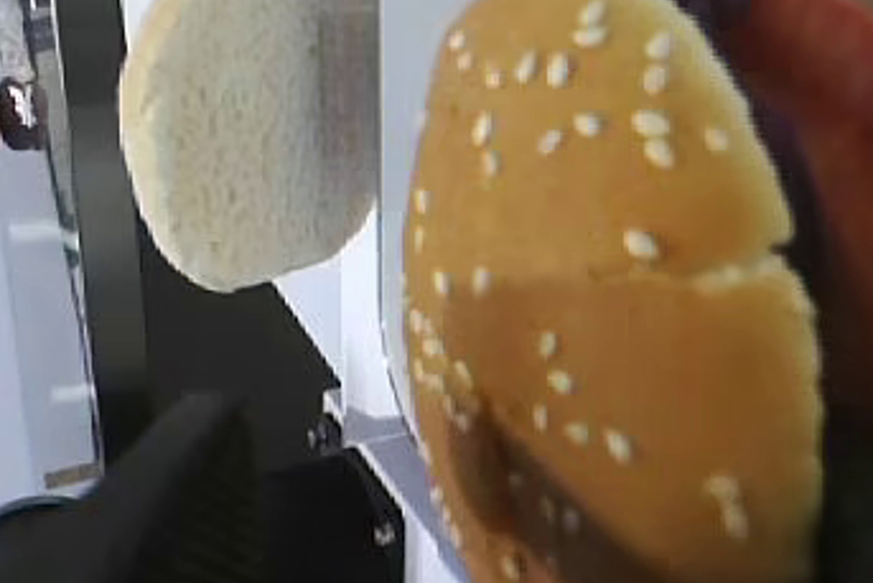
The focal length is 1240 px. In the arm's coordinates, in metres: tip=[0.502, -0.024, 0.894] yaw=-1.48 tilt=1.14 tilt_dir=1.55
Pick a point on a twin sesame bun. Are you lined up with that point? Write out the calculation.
Twin sesame bun: pixel (248, 75)
Spot straight below the gripper: (511, 496)
Error right in the picture ~ -0.169 m
Error up in the picture ~ 0.006 m
Picture right, in the arm's axes = (cos(yaw), sin(yaw)) = (cos(-1.48), sin(-1.48)) = (0.091, -0.996)
Picture up, in the arm's axes = (-sin(yaw), cos(yaw)) = (0.996, 0.091)
Move = error right * picture right + error up * picture up = -0.169 * (0.091, -0.996) + 0.006 * (0.996, 0.091) = (-0.009, 0.169) m
Target = tip + move = (0.502, -0.024) + (-0.009, 0.169) = (0.493, 0.145) m
Length of the move = sqrt((-0.009)**2 + 0.169**2) = 0.169 m
Lined up (within 0.02 m)? 0.169 >= 0.02, so no
